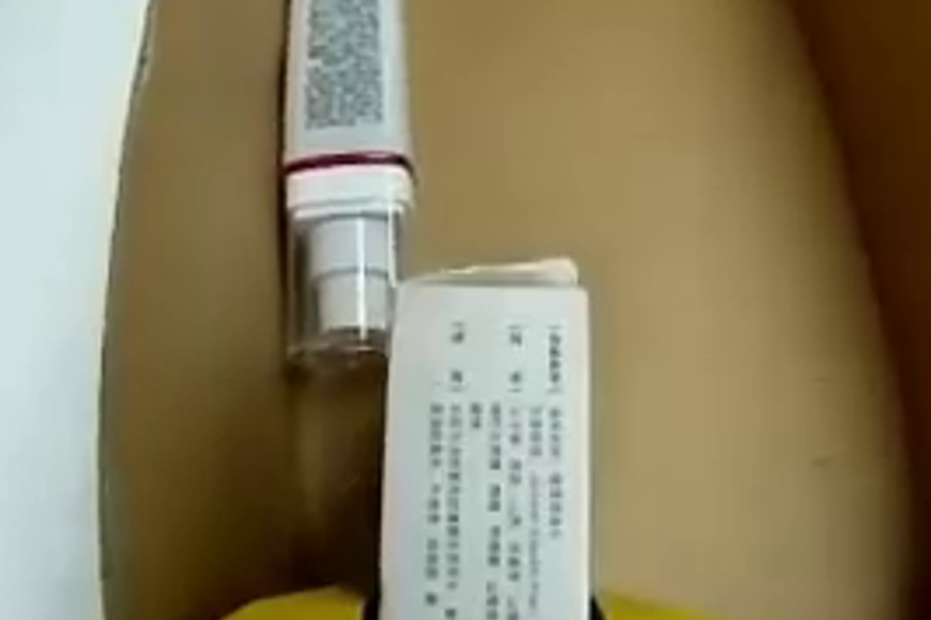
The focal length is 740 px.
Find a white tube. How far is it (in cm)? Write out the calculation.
Position in the image: (348, 138)
Endpoints: (285, 136), (407, 136)
Size in pixels = 407 - 285 = 122 px
True size: about 2.7 cm
Depth = focal length * true size / size in pixels = 740 * 2.7 / 122 = 16.4 cm
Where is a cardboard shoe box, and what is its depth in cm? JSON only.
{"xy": [768, 47], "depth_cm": 19.6}
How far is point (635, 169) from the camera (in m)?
0.182
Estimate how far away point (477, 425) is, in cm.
9.5
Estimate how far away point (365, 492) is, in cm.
15.4
